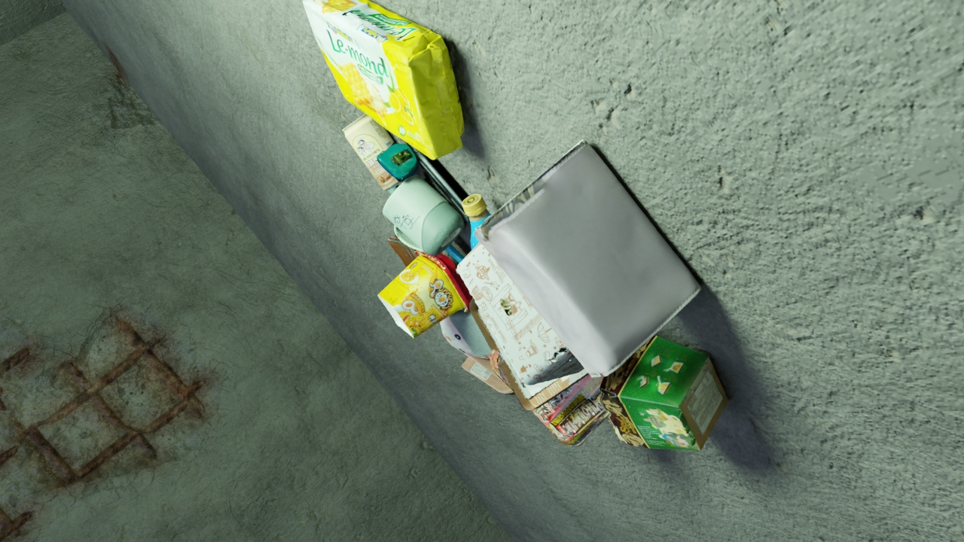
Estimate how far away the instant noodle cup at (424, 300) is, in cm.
117.3
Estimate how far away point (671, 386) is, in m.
0.761
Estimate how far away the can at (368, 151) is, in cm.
108.2
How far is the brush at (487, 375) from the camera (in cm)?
137.2
